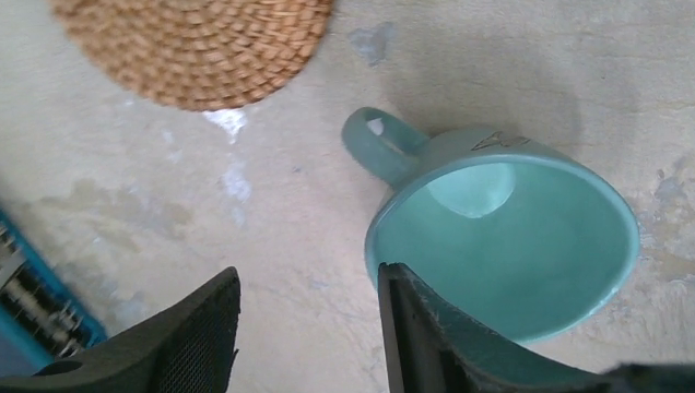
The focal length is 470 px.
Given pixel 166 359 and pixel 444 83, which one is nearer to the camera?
pixel 166 359

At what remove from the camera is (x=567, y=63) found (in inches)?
7.24

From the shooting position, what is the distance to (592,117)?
196mm

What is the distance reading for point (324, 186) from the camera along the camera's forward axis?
219 mm

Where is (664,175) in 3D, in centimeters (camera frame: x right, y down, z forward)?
(14.3, -1.0, 21.2)

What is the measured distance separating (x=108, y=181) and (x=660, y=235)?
0.885 feet

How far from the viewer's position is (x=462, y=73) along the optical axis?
0.613 ft

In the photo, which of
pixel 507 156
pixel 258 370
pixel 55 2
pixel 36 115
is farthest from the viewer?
pixel 258 370

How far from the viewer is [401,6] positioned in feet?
0.57

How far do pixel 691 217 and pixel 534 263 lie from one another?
0.304ft

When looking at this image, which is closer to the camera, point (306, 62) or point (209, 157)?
point (306, 62)

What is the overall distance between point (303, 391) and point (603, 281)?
0.22 m

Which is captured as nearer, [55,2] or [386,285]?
[386,285]

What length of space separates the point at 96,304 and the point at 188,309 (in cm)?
20.2

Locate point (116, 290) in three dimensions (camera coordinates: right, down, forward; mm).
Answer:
(-131, 54, 263)

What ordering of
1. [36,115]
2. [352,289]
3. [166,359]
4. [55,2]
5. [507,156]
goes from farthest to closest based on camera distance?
[352,289] → [36,115] → [55,2] → [507,156] → [166,359]

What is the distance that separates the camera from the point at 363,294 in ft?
0.85

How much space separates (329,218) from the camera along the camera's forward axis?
23.1cm

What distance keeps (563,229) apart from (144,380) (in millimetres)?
165

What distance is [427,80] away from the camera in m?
0.19

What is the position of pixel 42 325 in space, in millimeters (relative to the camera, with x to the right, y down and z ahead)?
(-158, 67, 238)

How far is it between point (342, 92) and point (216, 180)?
0.07 metres

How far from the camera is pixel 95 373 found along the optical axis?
0.07m
